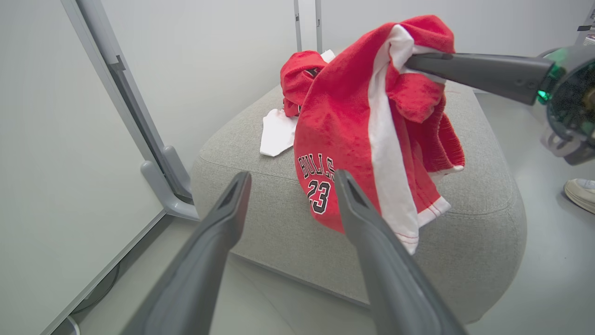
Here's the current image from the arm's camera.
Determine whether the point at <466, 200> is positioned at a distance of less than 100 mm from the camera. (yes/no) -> No
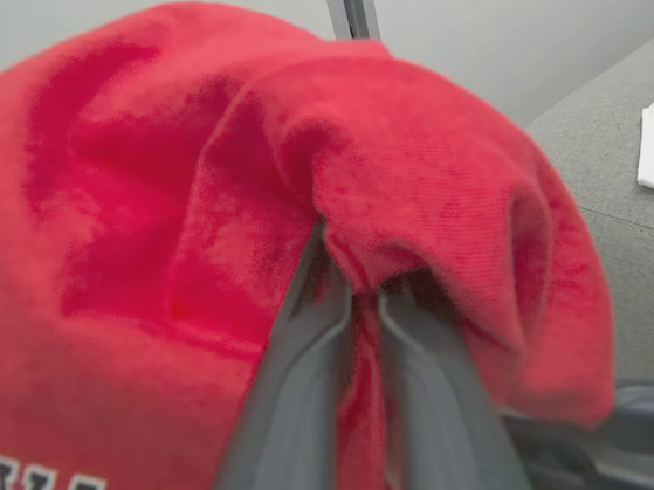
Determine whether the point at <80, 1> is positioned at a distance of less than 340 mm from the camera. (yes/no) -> No
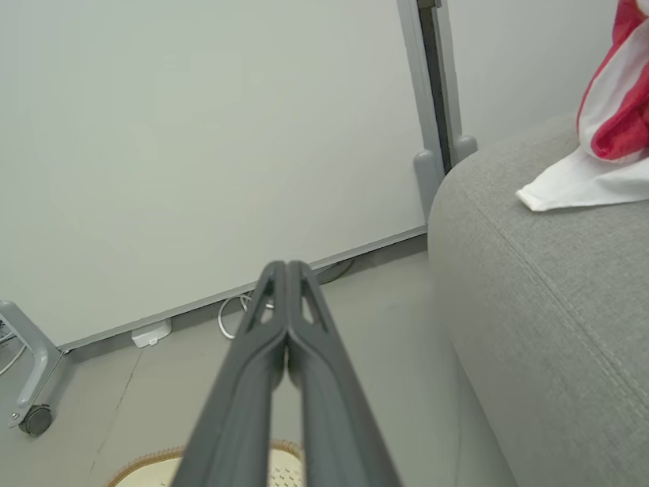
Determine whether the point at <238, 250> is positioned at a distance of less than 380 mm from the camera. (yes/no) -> No
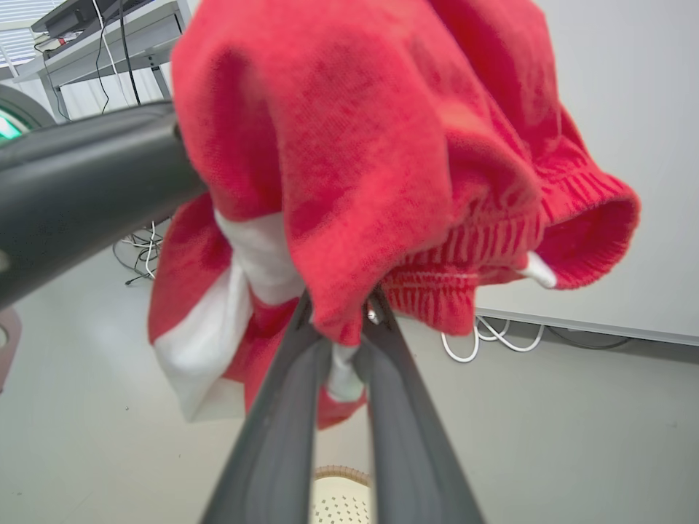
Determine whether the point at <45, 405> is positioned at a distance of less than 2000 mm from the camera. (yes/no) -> Yes
